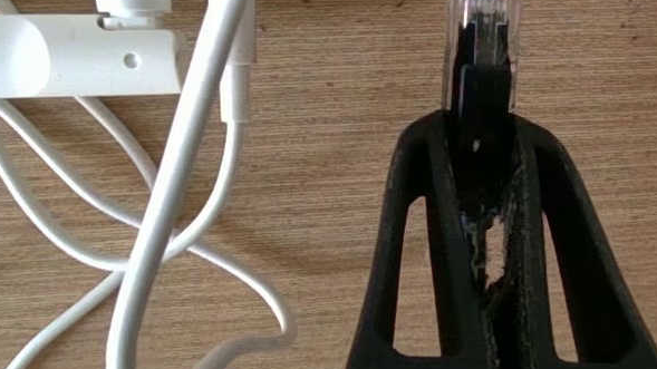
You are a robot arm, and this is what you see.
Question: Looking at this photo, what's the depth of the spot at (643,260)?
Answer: I'd estimate 171 mm.

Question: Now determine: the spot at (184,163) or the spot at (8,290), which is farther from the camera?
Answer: The spot at (8,290) is more distant.

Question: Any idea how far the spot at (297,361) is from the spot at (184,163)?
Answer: Approximately 108 mm.

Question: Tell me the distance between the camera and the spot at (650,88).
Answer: Depth: 161 mm.

